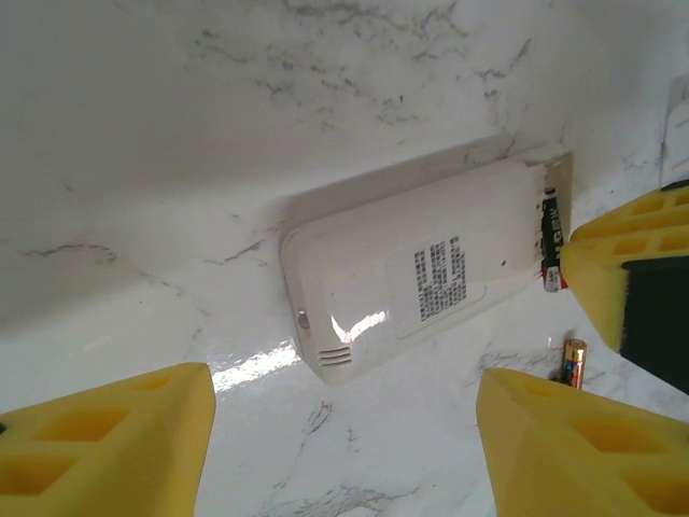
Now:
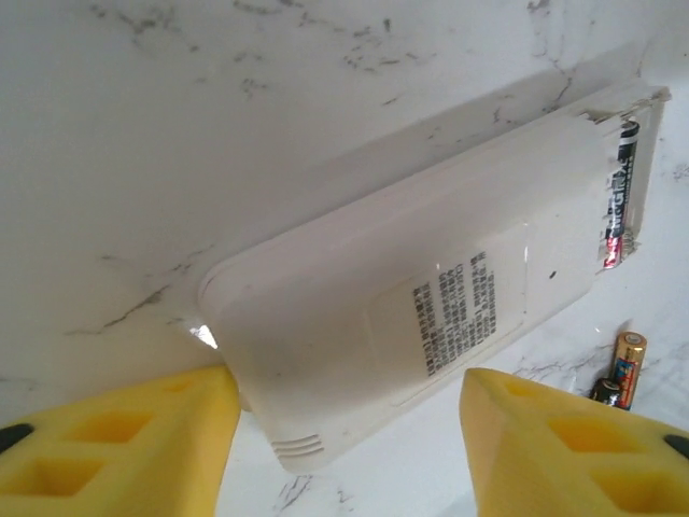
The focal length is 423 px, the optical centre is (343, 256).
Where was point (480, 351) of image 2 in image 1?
[455, 311]
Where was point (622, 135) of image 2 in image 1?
[547, 175]
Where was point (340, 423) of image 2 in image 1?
[363, 343]
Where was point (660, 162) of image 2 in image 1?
[584, 203]
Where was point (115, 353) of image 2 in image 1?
[227, 280]
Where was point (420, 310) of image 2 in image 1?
[418, 269]
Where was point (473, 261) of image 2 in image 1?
[451, 241]
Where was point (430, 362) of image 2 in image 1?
[422, 310]
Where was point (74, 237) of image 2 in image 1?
[222, 201]
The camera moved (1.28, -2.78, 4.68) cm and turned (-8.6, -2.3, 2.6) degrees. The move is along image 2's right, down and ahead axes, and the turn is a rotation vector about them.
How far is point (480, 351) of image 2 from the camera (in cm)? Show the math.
In image 1: (455, 311)
Lens distortion: small
With the camera's turn undone = (455, 311) rotated by (8.6, 2.3, -2.6) degrees = (473, 242)
Disparity in y = 242 - 351 = -109 px
Pixels from centre = 242 - 256 = -14 px
Depth = (focal length * move down - pixels from centre * move ahead) / disparity = (423 * (-2.78) - (-14) * 4.68) / (-109) = (-1175.94 - (-65.52)) / (-109) = -1110.42 / (-109) = 10.2 cm
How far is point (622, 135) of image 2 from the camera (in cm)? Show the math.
In image 1: (547, 175)
Lens distortion: small
With the camera's turn undone = (547, 175) rotated by (8.6, 2.3, -2.6) degrees = (572, 94)
Disparity in x = 572 - 622 = -50 px
Pixels from centre = 572 - 343 = 229 px
Depth = (focal length * move right - pixels from centre * move ahead) / disparity = (423 * 1.28 - 229 * 4.68) / (-50) = (541.44 - 1071.72) / (-50) = -530.28 / (-50) = 10.6 cm
